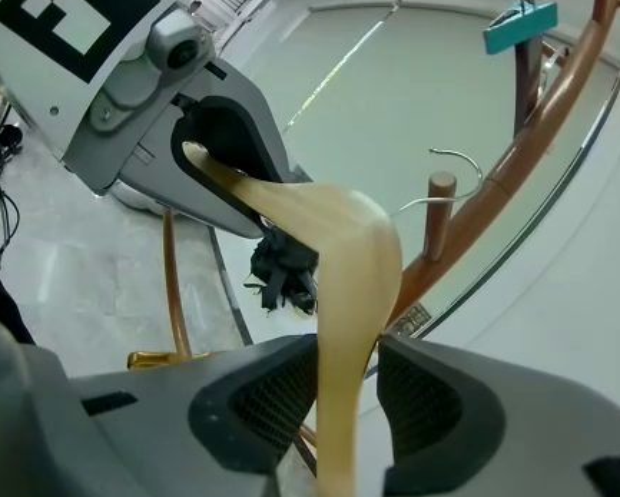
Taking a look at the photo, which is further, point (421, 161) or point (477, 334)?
point (421, 161)

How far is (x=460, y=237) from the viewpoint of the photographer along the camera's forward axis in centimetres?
16.3

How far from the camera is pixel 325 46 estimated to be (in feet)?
5.417

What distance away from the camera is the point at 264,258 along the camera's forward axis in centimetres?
117.7

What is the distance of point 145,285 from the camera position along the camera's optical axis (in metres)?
1.302

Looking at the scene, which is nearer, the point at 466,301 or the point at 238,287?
the point at 466,301

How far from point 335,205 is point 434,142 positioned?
1.087 metres

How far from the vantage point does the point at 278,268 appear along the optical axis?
45.25 inches

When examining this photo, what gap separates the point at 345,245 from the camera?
120 millimetres

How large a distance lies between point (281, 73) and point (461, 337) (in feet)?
9.578

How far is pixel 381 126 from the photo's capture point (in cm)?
111.5

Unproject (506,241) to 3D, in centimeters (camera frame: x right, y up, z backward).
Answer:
(75.1, 1.4, -63.0)

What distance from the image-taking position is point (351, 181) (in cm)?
121.5

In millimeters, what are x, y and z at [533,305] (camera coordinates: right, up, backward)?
(648, -189, -432)

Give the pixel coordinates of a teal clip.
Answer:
(520, 27)

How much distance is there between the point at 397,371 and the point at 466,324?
2.204ft

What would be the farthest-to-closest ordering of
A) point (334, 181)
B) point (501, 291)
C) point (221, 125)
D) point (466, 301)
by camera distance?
point (334, 181) → point (466, 301) → point (501, 291) → point (221, 125)

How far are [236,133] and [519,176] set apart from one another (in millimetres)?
238
